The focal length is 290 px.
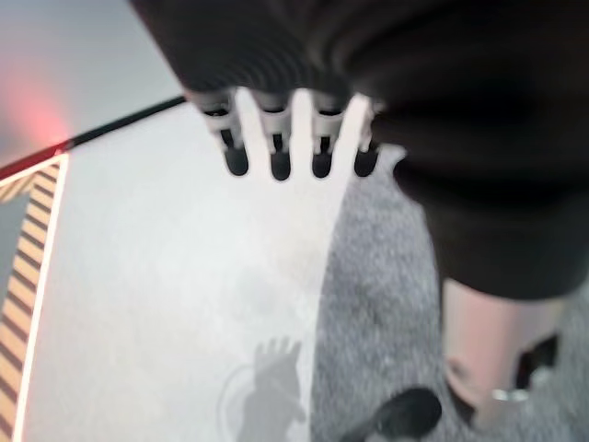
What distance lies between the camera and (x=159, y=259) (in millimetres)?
737

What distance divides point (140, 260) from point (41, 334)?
0.269 metres

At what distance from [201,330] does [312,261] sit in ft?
0.945

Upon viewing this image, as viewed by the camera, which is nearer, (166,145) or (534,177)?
(534,177)

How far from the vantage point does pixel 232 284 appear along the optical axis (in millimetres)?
677

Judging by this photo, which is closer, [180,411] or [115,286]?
[180,411]

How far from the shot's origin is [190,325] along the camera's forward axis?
2.109 feet

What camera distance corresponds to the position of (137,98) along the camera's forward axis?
3.202 ft

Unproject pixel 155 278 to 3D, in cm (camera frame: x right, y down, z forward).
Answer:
(-35.9, 9.5, 71.2)

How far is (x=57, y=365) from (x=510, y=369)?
33.79 inches

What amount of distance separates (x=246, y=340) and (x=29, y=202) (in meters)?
0.848

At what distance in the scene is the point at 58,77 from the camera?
32.84 inches

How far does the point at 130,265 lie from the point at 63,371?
10.20 inches

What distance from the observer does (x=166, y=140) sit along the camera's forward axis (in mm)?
952

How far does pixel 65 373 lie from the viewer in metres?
0.629

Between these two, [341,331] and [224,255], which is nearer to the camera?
[341,331]

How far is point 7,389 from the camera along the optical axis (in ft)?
2.042

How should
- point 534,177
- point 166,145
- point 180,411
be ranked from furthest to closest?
point 166,145 > point 180,411 > point 534,177

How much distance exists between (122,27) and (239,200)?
594 millimetres

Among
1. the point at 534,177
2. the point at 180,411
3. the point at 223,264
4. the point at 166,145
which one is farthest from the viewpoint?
the point at 166,145

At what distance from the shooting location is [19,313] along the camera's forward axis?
713 millimetres

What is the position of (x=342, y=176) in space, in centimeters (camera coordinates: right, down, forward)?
(11.3, -17.2, 78.2)

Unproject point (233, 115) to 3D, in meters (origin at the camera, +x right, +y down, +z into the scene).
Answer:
(-0.024, -0.044, 0.102)
